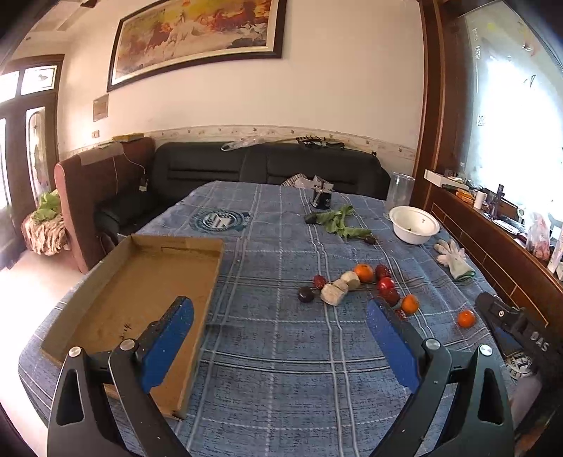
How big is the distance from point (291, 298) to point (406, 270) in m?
0.248

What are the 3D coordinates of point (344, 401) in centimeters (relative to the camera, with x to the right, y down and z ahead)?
(7.0, 17.9, 17.7)

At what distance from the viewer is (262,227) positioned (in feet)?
1.701

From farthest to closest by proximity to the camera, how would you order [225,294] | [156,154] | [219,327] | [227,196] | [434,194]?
[156,154]
[434,194]
[227,196]
[225,294]
[219,327]

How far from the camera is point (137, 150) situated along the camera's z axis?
4.634 ft

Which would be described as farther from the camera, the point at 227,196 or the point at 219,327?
the point at 227,196

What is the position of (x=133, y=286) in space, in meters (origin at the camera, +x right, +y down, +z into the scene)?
(-0.240, 0.083, 0.289)

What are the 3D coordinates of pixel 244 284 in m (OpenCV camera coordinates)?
(-0.057, 0.079, 0.341)

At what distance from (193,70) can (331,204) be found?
173.4cm

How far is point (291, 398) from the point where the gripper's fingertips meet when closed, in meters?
0.146

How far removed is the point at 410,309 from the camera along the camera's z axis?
0.285 m

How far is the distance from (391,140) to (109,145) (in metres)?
2.185

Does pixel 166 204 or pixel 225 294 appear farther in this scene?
pixel 166 204

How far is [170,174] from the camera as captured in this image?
4.911ft

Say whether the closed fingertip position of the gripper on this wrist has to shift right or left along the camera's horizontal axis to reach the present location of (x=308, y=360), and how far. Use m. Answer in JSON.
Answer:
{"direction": "right", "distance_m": 0.034}

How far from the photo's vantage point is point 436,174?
3.051 feet

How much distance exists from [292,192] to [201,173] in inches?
38.96

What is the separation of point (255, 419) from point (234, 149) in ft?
5.033

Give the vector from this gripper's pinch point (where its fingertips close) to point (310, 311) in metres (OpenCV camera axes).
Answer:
(0.044, 0.075, 0.171)

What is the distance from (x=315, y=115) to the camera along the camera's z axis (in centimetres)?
146.3

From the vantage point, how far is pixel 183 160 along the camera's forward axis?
147.8 cm

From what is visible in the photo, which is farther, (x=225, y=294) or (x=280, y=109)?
(x=280, y=109)

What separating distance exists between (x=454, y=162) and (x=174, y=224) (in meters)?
1.503

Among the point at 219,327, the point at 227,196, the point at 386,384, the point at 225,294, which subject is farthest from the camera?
the point at 227,196

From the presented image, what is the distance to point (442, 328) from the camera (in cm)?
25.7

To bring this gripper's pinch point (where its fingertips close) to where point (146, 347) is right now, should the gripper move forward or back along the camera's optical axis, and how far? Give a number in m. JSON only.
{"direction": "back", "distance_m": 0.067}

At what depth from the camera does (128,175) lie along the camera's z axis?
1.354 m
